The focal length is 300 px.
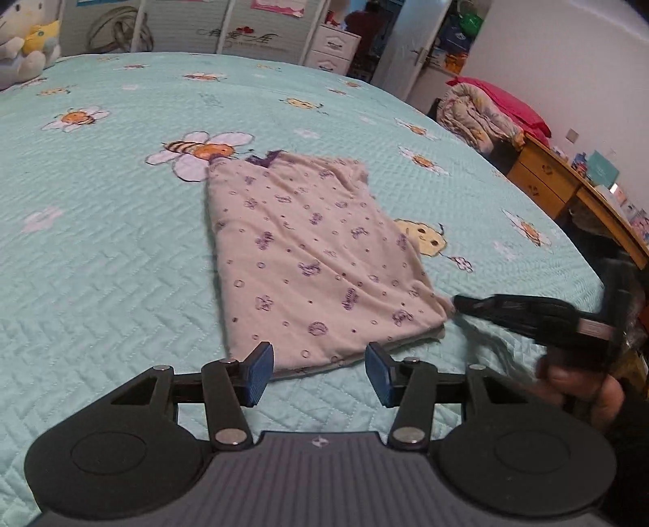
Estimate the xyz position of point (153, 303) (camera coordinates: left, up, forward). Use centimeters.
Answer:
(12.7, -2.3, 20.7)

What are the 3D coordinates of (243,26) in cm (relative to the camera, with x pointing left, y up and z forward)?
(56.9, 186.1, 165.3)

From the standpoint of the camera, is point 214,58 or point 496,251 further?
point 214,58

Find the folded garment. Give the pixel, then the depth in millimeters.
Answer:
(308, 264), 258 millimeters

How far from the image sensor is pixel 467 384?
8.6 centimetres

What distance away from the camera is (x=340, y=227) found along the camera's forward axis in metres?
0.31

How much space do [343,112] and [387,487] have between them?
2.964 feet

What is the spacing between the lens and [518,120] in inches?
52.40

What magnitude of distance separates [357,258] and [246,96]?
0.62m

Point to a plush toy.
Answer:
(18, 53)

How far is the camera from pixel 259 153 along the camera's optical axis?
0.43 meters

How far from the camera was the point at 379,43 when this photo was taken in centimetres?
289.7

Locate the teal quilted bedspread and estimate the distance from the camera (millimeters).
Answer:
(102, 251), 220 millimeters

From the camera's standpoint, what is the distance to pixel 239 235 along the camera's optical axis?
0.26 metres

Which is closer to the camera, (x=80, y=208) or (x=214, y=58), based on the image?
(x=80, y=208)

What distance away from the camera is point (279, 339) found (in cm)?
20.3

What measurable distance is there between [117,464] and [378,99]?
56.70 inches

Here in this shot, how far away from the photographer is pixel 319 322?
8.66 inches

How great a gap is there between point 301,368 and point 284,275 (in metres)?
0.08

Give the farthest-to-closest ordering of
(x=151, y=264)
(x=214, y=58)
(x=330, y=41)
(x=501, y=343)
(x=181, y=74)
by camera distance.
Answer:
(x=330, y=41), (x=214, y=58), (x=181, y=74), (x=501, y=343), (x=151, y=264)
